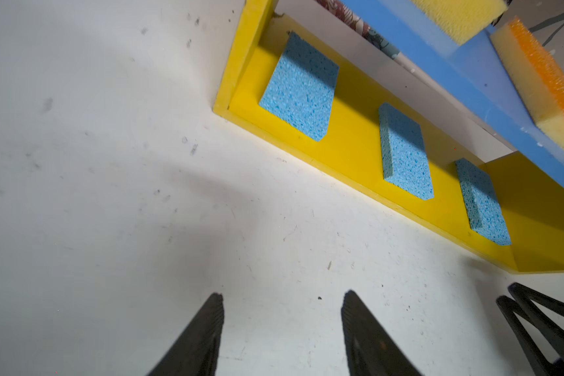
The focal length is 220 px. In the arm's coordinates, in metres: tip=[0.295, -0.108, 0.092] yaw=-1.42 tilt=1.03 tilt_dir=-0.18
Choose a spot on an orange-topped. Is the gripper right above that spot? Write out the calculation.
Orange-topped: at (526, 65)
Going straight down, the gripper lands at: (228, 298)
Offset right in the picture: about 0.191 m
Offset up in the picture: about 0.163 m
Picture right, in the arm's axes = (cos(yaw), sin(yaw)) = (cos(-1.42), sin(-1.42)) = (0.150, -0.989)
Picture up, in the arm's axes = (-sin(yaw), cos(yaw)) = (0.989, 0.150)
Move = offset right * picture right + offset up * picture up = 0.191 * (0.150, -0.989) + 0.163 * (0.989, 0.150) = (0.190, -0.164) m
Goal = tip + move = (0.295, -0.108) + (0.190, -0.164) = (0.485, -0.272) m
Length of the move = sqrt(0.190^2 + (-0.164)^2) = 0.251 m
Lined up (within 0.02 m)? 0.251 >= 0.02, so no
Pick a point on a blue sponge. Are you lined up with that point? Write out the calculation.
Blue sponge: at (297, 98)
Going straight down, the gripper lands at: (228, 298)
Offset right in the picture: about 0.045 m
Offset up in the picture: about 0.174 m
Picture right, in the arm's axes = (cos(yaw), sin(yaw)) = (cos(-1.42), sin(-1.42)) = (0.150, -0.989)
Picture up, in the arm's axes = (-sin(yaw), cos(yaw)) = (0.989, 0.150)
Move = offset right * picture right + offset up * picture up = 0.045 * (0.150, -0.989) + 0.174 * (0.989, 0.150) = (0.179, -0.018) m
Goal = tip + move = (0.295, -0.108) + (0.179, -0.018) = (0.474, -0.126) m
Length of the move = sqrt(0.179^2 + (-0.018)^2) = 0.180 m
Lined up (within 0.02 m)? 0.180 >= 0.02, so no
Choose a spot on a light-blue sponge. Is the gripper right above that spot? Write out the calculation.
Light-blue sponge: at (487, 222)
Going straight down, the gripper lands at: (228, 298)
Offset right in the picture: about 0.370 m
Offset up in the picture: about 0.092 m
Picture right, in the arm's axes = (cos(yaw), sin(yaw)) = (cos(-1.42), sin(-1.42)) = (0.150, -0.989)
Picture up, in the arm's axes = (-sin(yaw), cos(yaw)) = (0.989, 0.150)
Move = offset right * picture right + offset up * picture up = 0.370 * (0.150, -0.989) + 0.092 * (0.989, 0.150) = (0.146, -0.352) m
Goal = tip + move = (0.295, -0.108) + (0.146, -0.352) = (0.441, -0.460) m
Length of the move = sqrt(0.146^2 + (-0.352)^2) = 0.381 m
Lined up (within 0.02 m)? 0.381 >= 0.02, so no
